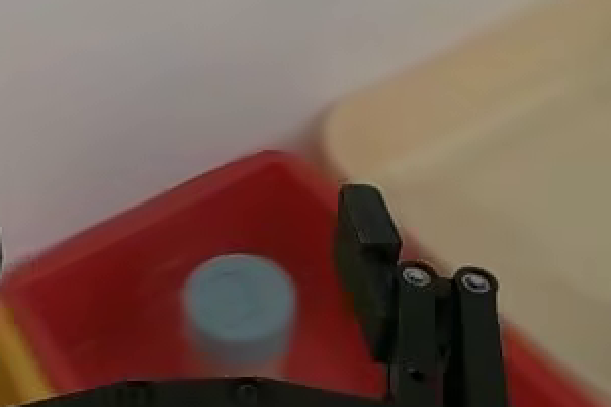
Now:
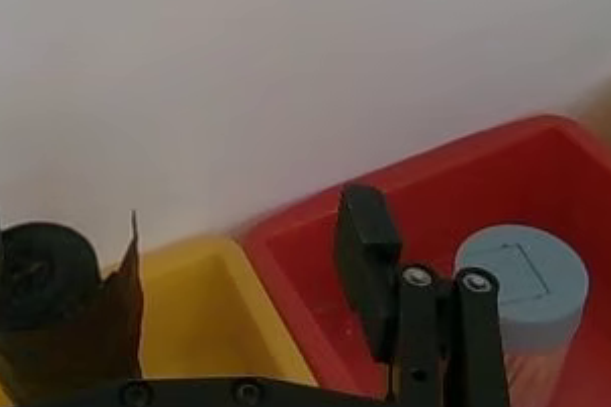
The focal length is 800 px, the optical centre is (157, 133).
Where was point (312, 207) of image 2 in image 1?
[57, 255]
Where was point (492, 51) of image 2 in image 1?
[209, 103]
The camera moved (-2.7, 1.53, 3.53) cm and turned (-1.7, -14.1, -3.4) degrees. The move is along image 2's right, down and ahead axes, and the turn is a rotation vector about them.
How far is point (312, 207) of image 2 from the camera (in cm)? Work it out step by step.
Same point in image 1: (57, 255)
Lens distortion: small
Without the rotation = (57, 255) rotated by (1.7, 14.1, 3.4) degrees = (248, 230)
Disparity in x = 248 − 312 = -64 px
Pixels from centre = 248 − 157 = 91 px
Depth = (focal length × move right − pixels from centre × move ahead) ÷ disparity = (800 × (-2.7) − 91 × 3.53) ÷ (-64) = (-2160 − 321.23) ÷ (-64) = -2481.23 ÷ (-64) = 38.8 cm
